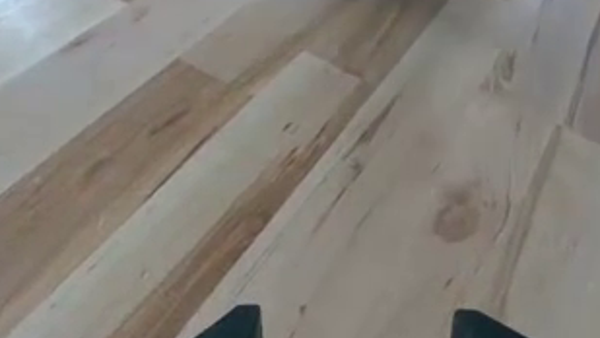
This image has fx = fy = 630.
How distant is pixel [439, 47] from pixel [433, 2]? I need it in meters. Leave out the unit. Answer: 0.048
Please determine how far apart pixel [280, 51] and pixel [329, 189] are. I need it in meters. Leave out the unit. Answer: 0.096
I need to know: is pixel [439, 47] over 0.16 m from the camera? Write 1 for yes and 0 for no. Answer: 1
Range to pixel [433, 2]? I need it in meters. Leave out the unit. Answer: 0.401
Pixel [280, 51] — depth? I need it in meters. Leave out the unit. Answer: 0.334
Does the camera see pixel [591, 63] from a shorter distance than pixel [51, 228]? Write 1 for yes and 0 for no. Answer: 0
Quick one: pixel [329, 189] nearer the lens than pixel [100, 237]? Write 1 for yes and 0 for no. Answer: 0
